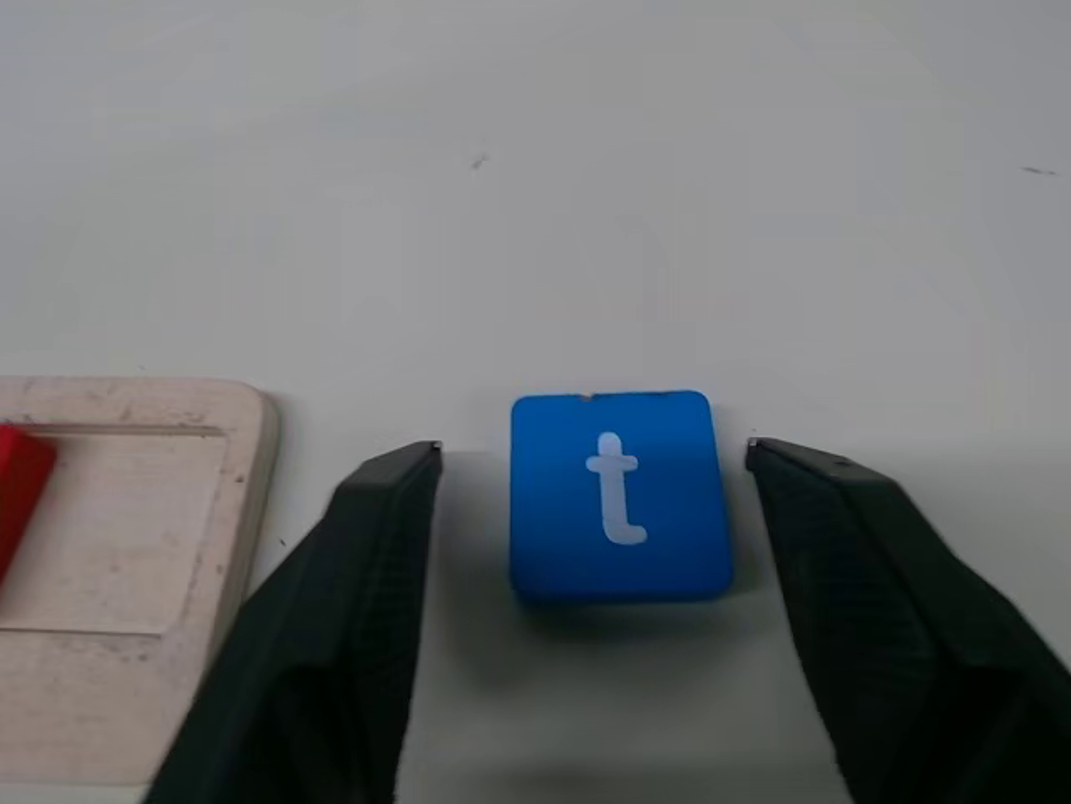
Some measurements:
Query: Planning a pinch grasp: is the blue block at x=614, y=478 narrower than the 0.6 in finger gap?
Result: No.
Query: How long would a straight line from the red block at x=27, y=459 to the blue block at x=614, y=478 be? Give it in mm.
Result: 105 mm.
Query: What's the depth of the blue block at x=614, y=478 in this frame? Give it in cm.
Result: 10.8 cm.
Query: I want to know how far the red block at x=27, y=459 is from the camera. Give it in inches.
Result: 4.6 in.
